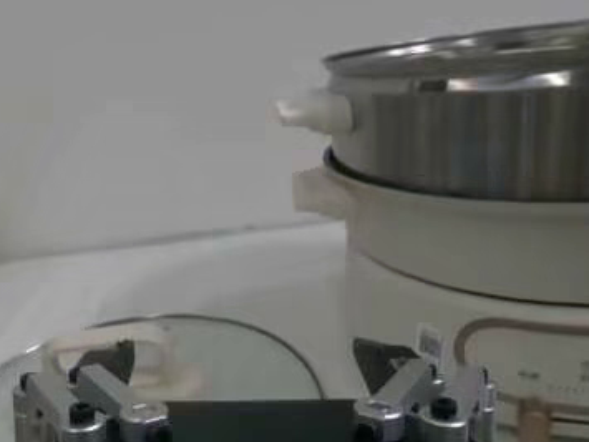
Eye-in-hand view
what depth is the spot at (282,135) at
The depth is 68.7 centimeters.

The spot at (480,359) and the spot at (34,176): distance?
It's about 56.4 centimeters.

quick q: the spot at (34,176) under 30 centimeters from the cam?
Nope

